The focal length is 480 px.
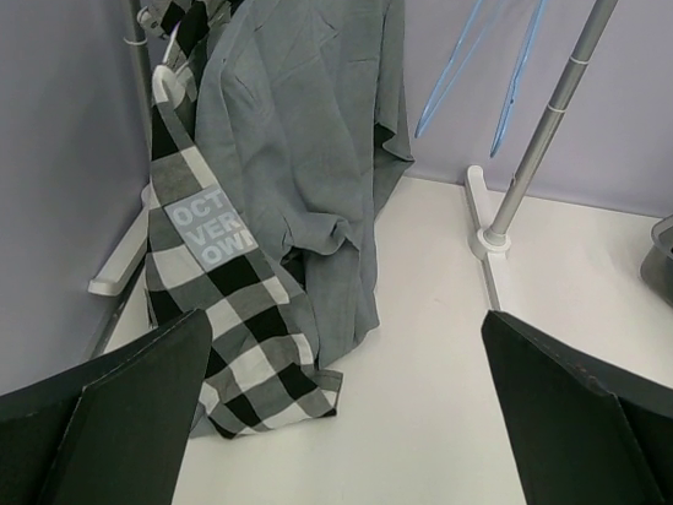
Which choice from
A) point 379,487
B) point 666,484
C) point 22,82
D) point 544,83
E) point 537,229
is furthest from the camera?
point 537,229

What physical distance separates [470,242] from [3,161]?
609mm

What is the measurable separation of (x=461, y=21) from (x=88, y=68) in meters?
0.492

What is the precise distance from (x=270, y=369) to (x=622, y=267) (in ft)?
2.008

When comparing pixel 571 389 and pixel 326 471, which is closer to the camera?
pixel 571 389

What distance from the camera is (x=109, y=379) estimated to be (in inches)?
3.52

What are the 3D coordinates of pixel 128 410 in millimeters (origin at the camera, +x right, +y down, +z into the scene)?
(-41, 31, 95)

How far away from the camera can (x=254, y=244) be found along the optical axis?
0.425 metres

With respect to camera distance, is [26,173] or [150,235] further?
[26,173]

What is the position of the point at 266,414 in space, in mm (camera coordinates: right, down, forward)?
(-71, 165, 486)

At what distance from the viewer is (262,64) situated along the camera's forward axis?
397mm

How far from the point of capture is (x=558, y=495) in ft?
0.312

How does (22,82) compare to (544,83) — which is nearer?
(22,82)

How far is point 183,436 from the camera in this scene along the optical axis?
0.126 m

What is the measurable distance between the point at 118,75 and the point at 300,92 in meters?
0.266

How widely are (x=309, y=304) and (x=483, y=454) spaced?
0.258m

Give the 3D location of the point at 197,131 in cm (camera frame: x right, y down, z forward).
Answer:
(-10.6, -9.2, 37.0)

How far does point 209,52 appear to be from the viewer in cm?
37.6

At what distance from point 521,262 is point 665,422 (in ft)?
2.378

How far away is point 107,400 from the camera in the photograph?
0.087 meters

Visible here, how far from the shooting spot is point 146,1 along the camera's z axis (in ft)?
1.809

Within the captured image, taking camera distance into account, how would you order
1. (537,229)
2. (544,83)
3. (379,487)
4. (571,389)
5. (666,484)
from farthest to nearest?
(537,229), (544,83), (379,487), (571,389), (666,484)

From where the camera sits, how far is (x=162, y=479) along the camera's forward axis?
112 mm
